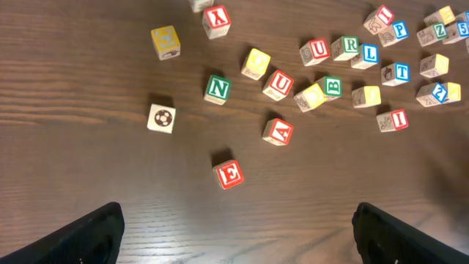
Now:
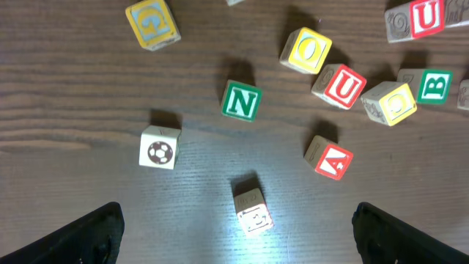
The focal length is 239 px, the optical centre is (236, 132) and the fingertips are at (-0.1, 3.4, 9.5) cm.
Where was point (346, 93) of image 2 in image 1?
[282, 86]
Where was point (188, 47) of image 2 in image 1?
[183, 60]
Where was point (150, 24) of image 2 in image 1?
[165, 39]
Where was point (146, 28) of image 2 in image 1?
[162, 41]
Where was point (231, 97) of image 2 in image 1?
[212, 84]
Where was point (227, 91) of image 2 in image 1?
[210, 80]
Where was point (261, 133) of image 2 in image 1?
[231, 117]
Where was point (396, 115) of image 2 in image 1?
[314, 102]
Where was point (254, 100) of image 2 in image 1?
[226, 87]
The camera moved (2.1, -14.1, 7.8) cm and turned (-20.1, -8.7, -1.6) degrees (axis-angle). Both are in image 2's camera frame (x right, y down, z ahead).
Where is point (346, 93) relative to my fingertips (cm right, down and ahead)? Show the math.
In image 1: (282, 86)
Lens distortion: small
With the camera's turn undone = (282, 86) rotated by (20.1, 8.7, 1.6) degrees = (334, -14)
Parallax in y = -14 - 93 = -107 px
Pixels from centre = -14 - 132 = -146 px
Depth = (focal length * move down - pixels from centre * move ahead) / parallax = (239 * (-14.1) - (-146) * 7.8) / (-107) = (-3369.9 - (-1138.8)) / (-107) = -2231.1 / (-107) = 20.9 cm
Right of the camera = (x - centre x) * depth / focal length = (346 - 236) * 20.9 / 239 = 9.6 cm
Down from the camera = (y - centre y) * depth / focal length = (93 - 132) * 20.9 / 239 = -3.4 cm
Offset = (right, down, depth) - fingertips = (9.6, -3.4, 20.9) - (-0.1, 3.4, 9.5) = (9.7, -6.8, 11.4) cm
Between the fingers? no
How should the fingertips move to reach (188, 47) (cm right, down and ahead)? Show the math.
In image 1: (183, 60)
Lens distortion: small
With the camera's turn undone = (183, 60) rotated by (20.1, 8.7, 1.6) degrees = (218, -45)
Parallax in y = -45 - 47 = -92 px
Pixels from centre = -45 - 132 = -177 px
Depth = (focal length * move down - pixels from centre * move ahead) / parallax = (239 * (-14.1) - (-177) * 7.8) / (-92) = (-3369.9 - (-1380.6)) / (-92) = -1989.3 / (-92) = 21.6 cm
Right of the camera = (x - centre x) * depth / focal length = (188 - 236) * 21.6 / 239 = -4.3 cm
Down from the camera = (y - centre y) * depth / focal length = (47 - 132) * 21.6 / 239 = -7.7 cm
Offset = (right, down, depth) - fingertips = (-4.3, -7.7, 21.6) - (-0.1, 3.4, 9.5) = (-4.2, -11.1, 12.1) cm
Between the fingers? no
